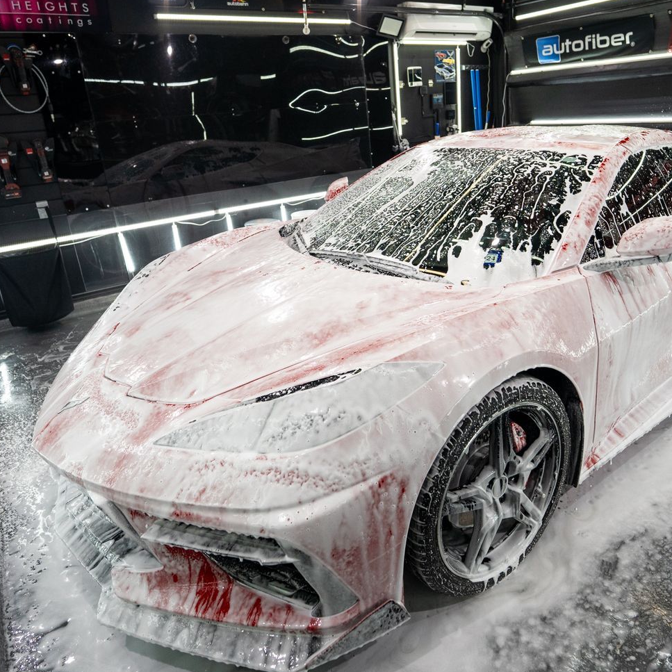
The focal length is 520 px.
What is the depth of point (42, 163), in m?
4.35
